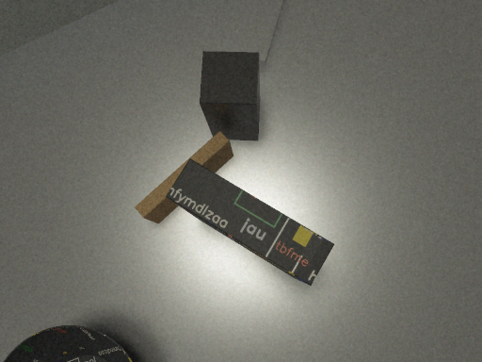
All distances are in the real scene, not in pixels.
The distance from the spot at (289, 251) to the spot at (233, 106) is 5.4 inches.
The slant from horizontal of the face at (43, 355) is 51 deg.
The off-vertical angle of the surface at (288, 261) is 90 deg.
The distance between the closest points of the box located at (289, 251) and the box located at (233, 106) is 2.3 inches.
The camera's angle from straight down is 11 deg.
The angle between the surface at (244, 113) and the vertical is 0 deg.
